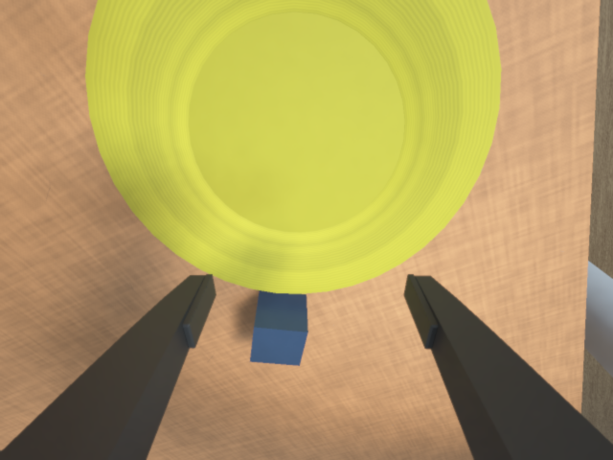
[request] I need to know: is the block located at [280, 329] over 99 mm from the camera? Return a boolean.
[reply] True
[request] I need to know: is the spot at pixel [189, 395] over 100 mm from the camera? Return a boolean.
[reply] True
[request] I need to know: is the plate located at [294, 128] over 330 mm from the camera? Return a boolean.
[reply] False
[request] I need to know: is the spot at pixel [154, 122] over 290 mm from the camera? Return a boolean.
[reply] False
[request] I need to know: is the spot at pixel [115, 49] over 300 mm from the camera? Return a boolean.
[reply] False
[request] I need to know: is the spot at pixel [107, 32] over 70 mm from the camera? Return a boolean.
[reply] True
